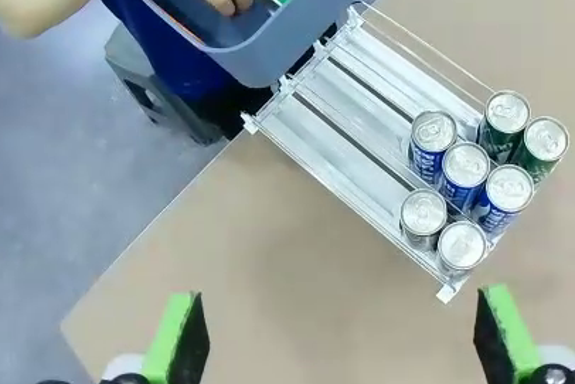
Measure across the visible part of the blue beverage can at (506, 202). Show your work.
Physical size: about 4.6 cm
Edge pixels: (486, 184), (518, 213)
Size in the image = sqrt((518 - 486)^2 + (213 - 184)^2) = 43 px
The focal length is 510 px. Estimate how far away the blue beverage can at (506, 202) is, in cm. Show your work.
Depth = focal length * physical size / size in the image = 510 * 4.6 / 43 = 54.6 cm
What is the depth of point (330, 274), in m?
0.655
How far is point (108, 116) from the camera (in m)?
1.843
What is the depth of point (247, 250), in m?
0.681
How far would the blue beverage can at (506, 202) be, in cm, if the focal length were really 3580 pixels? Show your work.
Depth = focal length * physical size / size in the image = 3580 * 4.6 / 43 = 383.0 cm
